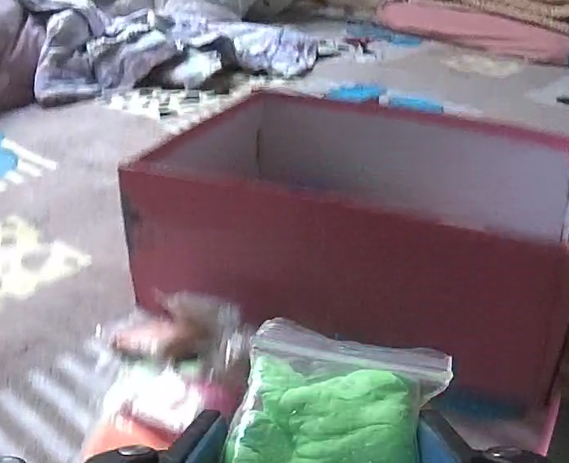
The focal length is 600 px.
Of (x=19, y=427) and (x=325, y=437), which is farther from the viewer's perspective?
(x=19, y=427)

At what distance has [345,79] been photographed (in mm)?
1011

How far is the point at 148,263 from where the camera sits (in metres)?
0.393

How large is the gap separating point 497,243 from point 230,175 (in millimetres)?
279

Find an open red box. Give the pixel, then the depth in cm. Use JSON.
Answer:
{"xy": [355, 241], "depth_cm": 31.6}

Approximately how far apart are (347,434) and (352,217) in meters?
0.200

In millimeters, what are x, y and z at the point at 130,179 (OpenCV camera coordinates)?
(-97, -33, 371)

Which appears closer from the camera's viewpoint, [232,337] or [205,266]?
[232,337]

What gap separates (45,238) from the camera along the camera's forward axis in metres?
0.511

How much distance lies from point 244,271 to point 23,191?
1.191ft

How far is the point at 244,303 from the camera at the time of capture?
0.366 m

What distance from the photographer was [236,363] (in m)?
0.299

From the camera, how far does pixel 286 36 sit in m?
1.163

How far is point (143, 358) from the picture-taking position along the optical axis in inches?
13.91

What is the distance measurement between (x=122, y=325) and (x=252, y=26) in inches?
36.89

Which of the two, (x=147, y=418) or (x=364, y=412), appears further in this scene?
(x=147, y=418)

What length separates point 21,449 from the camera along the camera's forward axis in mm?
297

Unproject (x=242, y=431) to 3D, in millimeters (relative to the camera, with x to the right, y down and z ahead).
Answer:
(-10, 43, 127)
